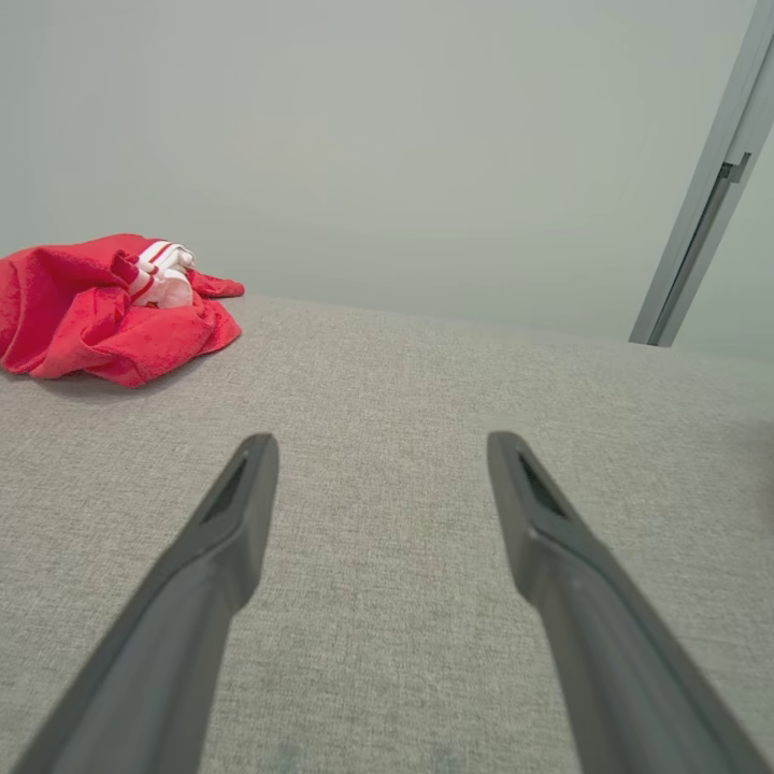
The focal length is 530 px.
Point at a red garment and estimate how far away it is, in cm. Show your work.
Position in the image: (34, 313)
Endpoints: (55, 376), (67, 245)
Size in the image = √((67 - 55)² + (376 - 245)²) = 132 px
Actual size ≈ 7.4 cm
Depth = focal length × actual size / size in the image = 530 × 7.4 / 132 = 29.7 cm
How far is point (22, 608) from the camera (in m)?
0.184
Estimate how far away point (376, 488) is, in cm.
24.6
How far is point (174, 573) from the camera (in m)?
0.072
